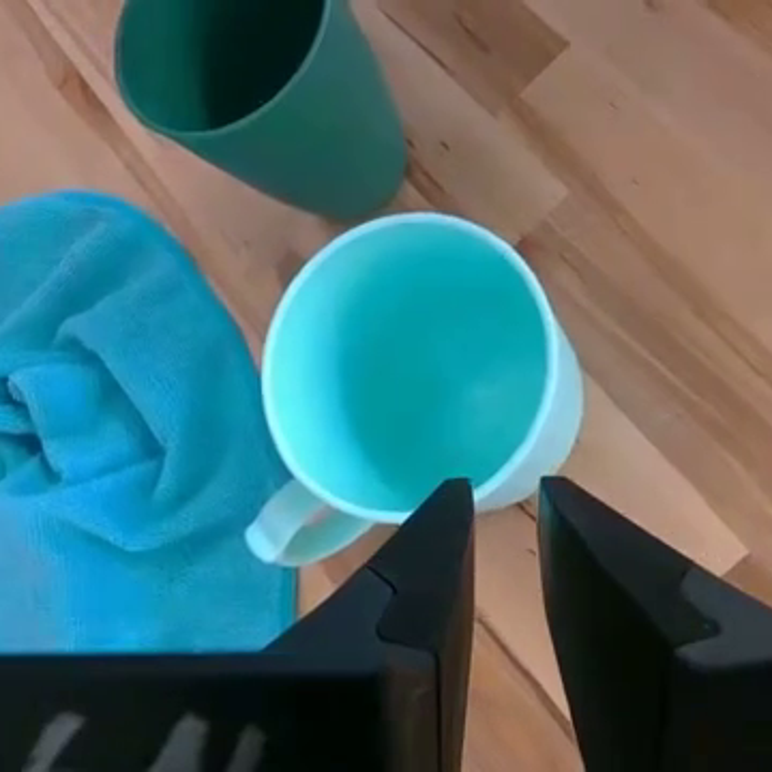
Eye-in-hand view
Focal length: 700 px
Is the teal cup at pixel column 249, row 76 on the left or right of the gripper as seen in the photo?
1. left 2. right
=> 1
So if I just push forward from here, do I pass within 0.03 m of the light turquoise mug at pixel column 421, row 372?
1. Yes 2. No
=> 2
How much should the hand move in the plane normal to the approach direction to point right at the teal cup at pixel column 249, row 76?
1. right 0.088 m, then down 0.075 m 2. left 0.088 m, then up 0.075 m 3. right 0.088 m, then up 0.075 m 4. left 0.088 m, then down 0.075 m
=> 2
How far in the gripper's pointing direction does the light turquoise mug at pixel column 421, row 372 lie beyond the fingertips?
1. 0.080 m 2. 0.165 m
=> 2
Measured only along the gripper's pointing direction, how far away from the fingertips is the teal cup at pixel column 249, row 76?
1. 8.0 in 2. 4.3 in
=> 1
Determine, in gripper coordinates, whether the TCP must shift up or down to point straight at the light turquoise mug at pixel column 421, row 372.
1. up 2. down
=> 2
